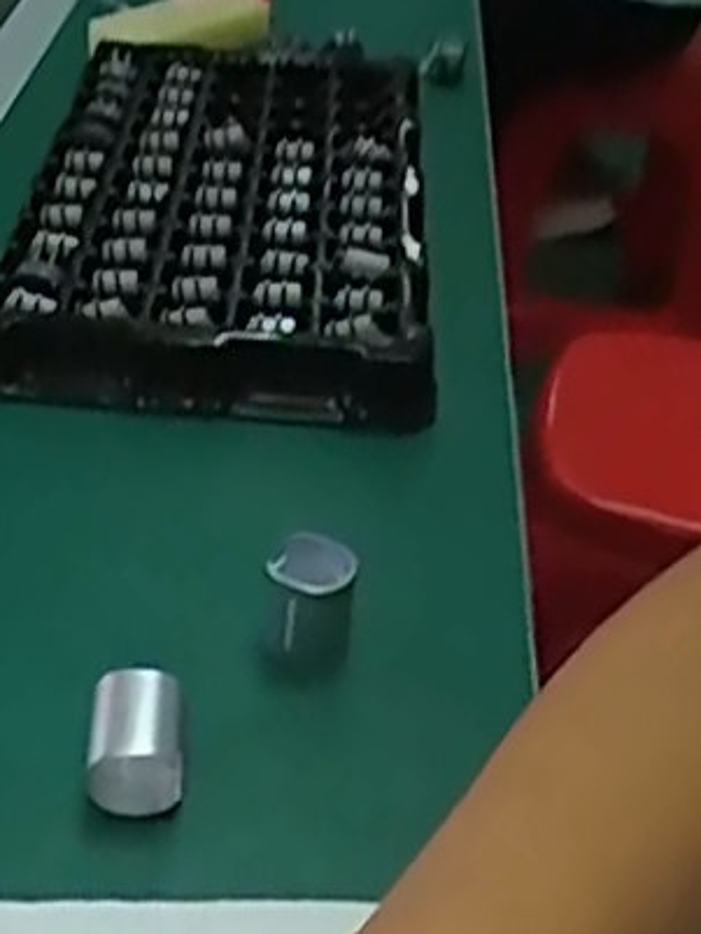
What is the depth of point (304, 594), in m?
0.48
